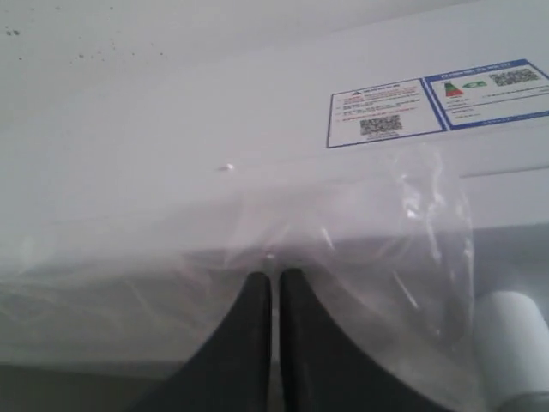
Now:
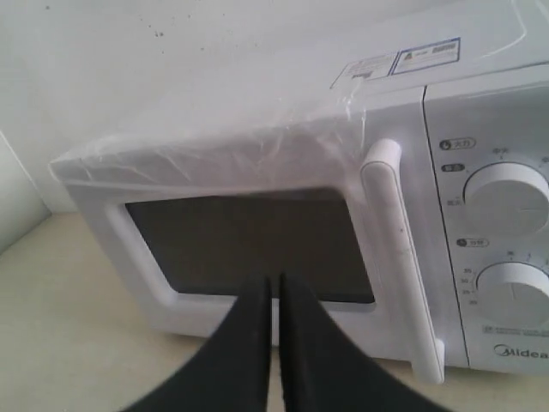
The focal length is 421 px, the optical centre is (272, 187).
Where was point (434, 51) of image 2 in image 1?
[499, 82]
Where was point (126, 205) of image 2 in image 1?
out of view
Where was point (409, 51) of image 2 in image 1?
[444, 79]
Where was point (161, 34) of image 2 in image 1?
[16, 33]
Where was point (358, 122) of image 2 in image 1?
[449, 254]
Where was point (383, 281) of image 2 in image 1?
out of view
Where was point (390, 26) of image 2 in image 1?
[360, 38]
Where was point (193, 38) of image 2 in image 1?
[66, 40]
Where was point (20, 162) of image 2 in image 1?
out of view
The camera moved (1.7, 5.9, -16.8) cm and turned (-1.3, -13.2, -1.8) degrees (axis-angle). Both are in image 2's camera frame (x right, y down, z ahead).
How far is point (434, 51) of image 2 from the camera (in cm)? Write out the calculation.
Same point in image 1: (499, 82)
Lens distortion: small
Corrected for the turn = (499, 82) rotated by (1.3, 13.2, 1.8) degrees = (651, 62)
Parallax in x = 651 - 434 = 217 px
Pixels from centre = 651 - 272 = 379 px
Depth = (focal length · move right - pixels from centre · move ahead) / parallax = (421 · 1.7 - 379 · (-16.8)) / 217 = (715.7 - (-6367.2)) / 217 = 7082.9 / 217 = 32.6 cm
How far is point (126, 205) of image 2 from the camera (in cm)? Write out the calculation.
Same point in image 1: out of view, so can't triangulate
Depth by eye ≈ 40.3 cm
